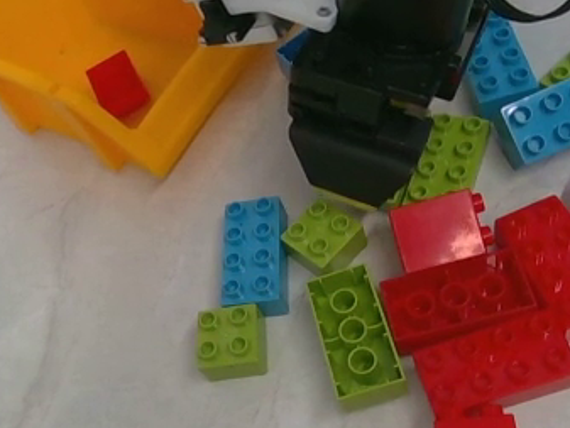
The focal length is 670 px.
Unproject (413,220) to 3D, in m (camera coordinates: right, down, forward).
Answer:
(0.060, 0.004, 0.318)

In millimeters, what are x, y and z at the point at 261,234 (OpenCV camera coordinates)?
(-13, 11, 350)

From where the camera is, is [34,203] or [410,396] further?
[34,203]

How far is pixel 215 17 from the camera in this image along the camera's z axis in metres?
0.319

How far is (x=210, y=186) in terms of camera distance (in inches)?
16.07

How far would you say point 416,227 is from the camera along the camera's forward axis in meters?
0.317

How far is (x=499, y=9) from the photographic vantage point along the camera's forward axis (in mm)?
323

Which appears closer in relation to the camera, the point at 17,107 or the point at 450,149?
the point at 450,149

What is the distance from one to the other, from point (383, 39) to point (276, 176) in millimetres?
137

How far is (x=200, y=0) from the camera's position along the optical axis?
0.314m

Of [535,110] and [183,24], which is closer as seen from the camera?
[535,110]

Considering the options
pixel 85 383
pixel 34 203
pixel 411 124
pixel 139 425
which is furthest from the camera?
pixel 34 203

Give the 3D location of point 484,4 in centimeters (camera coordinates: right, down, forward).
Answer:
(9.0, -9.4, 31.2)

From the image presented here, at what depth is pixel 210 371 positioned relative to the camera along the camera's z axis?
12.79 inches

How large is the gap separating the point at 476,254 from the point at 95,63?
1.067ft

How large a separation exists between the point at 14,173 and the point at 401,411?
31.6 centimetres

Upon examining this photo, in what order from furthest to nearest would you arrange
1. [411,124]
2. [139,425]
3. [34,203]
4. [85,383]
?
[34,203]
[85,383]
[139,425]
[411,124]

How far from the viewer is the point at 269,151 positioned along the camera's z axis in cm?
41.1

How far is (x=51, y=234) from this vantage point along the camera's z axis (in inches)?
16.62

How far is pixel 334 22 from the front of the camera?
284 millimetres

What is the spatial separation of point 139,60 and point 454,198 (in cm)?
27.1

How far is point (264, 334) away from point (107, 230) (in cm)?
13.5

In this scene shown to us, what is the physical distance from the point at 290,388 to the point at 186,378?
57 millimetres
